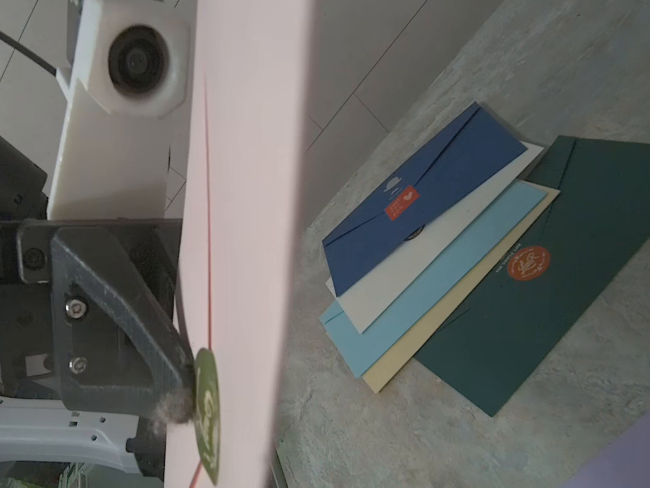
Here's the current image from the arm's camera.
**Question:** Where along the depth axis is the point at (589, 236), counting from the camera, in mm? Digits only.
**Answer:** 392

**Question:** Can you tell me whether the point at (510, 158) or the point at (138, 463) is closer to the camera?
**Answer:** point at (138, 463)

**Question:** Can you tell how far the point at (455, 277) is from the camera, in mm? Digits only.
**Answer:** 444

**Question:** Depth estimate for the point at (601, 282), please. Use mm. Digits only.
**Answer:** 368

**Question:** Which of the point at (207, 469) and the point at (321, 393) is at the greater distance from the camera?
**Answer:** point at (321, 393)

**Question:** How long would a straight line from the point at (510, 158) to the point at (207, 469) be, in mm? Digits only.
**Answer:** 444

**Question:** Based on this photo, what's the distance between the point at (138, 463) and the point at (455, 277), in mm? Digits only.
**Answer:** 353

